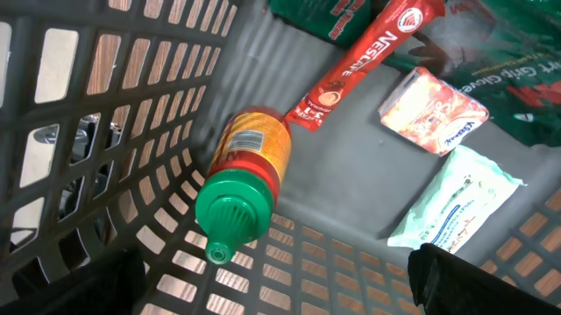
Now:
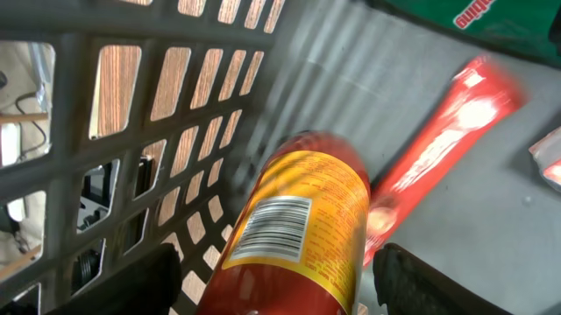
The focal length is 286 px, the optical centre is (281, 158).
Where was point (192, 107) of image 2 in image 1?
[183, 77]
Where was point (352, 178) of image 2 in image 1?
[276, 122]
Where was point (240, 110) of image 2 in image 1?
[205, 86]
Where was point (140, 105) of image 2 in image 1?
[165, 71]
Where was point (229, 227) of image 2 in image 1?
[196, 171]
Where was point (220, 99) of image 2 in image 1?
[195, 75]
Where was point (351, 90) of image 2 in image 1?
[276, 75]
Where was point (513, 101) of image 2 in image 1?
[365, 82]
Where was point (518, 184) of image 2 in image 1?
[376, 132]
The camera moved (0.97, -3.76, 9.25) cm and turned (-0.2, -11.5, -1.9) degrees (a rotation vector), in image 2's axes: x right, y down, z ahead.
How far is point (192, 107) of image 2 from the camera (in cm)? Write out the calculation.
Match in image 1: (183, 77)
Lens distortion: small
With the camera's turn undone = (183, 77) rotated by (0.2, 11.5, 1.9) degrees = (246, 77)
Parallax in x = 246 - 192 = 54 px
Pixels from centre = 246 - 281 = -35 px
Depth = (focal length * move right - pixels from centre * move ahead) / parallax = (286 * 0.97 - (-35) * 9.25) / 54 = (277.42 - (-323.75)) / 54 = 601.17 / 54 = 11.1 cm
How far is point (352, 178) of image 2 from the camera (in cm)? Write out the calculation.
Match in image 1: (276, 122)
Lens distortion: small
With the camera's turn undone = (276, 122) rotated by (0.2, 11.5, 1.9) degrees = (335, 121)
Parallax in y = 121 - 178 = -57 px
Pixels from centre = 121 - 158 = -37 px
Depth = (focal length * move down - pixels from centre * move ahead) / parallax = (286 * (-3.76) - (-37) * 9.25) / (-57) = (-1075.36 - (-342.25)) / (-57) = -733.11 / (-57) = 12.9 cm
